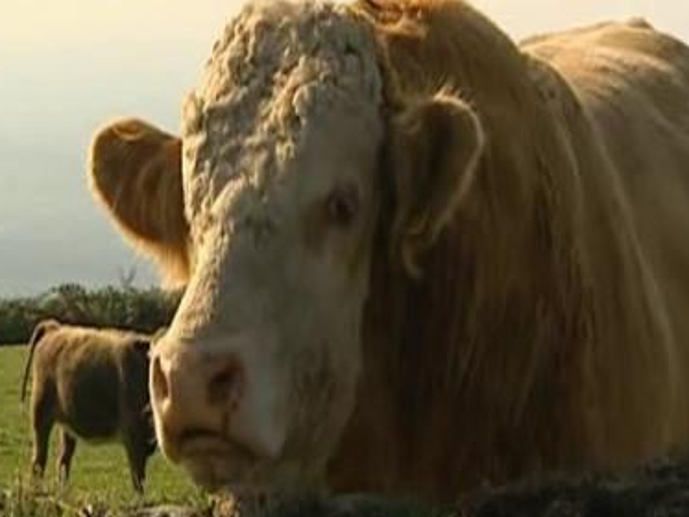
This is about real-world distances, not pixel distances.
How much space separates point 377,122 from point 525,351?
0.92 metres

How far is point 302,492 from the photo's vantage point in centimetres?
546

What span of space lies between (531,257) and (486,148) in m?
0.39

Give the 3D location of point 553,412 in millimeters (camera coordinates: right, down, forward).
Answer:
(680, 503, 6776)

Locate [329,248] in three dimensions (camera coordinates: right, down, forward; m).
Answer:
(-0.04, -0.03, 6.18)

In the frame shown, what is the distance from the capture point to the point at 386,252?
21.3 feet

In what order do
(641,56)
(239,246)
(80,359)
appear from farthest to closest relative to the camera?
1. (80,359)
2. (641,56)
3. (239,246)

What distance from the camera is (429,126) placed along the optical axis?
21.0ft

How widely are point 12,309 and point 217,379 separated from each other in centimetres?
3172

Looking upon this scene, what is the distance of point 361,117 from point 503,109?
68 cm

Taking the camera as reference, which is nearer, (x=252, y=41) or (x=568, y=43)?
(x=252, y=41)

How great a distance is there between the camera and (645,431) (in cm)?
710

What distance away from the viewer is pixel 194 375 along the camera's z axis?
5.58m

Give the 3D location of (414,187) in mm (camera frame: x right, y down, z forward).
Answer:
(216, -219, 6409)

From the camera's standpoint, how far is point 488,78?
6.94 metres

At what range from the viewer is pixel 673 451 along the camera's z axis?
6.87 m

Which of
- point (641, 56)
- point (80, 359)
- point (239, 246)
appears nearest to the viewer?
point (239, 246)

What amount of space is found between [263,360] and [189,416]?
304mm

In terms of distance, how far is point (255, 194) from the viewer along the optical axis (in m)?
6.05

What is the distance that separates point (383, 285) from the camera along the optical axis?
6.54 metres

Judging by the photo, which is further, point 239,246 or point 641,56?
point 641,56

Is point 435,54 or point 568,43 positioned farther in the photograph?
point 568,43

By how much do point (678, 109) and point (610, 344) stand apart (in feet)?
9.20
